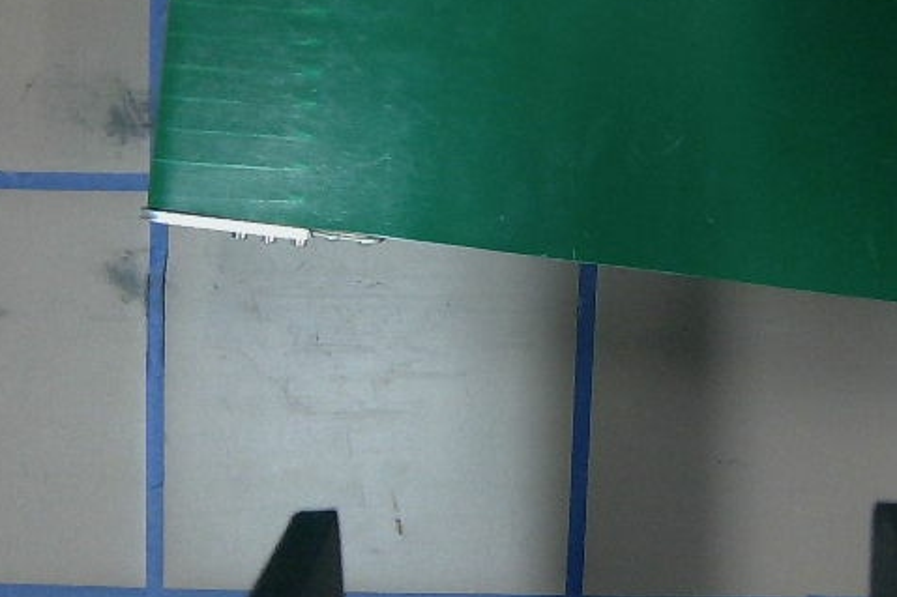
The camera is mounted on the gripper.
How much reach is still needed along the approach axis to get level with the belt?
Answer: 272 mm forward.
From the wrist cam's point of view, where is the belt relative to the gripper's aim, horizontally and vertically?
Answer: 39 mm right and 84 mm up to line up with the belt.
